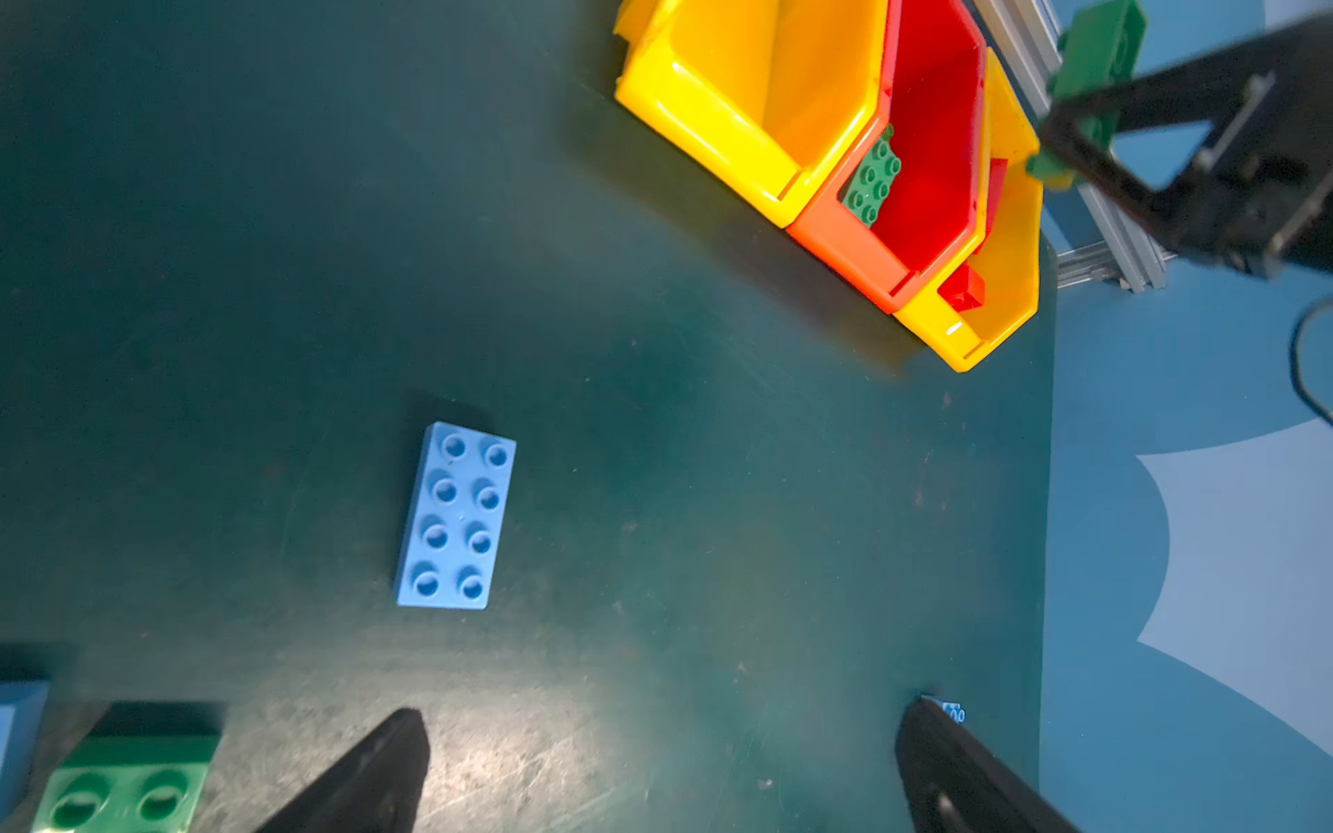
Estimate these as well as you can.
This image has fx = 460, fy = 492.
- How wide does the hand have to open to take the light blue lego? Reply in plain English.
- Just about 3.3 cm.
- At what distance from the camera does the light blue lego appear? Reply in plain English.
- Approximately 17.8 cm.
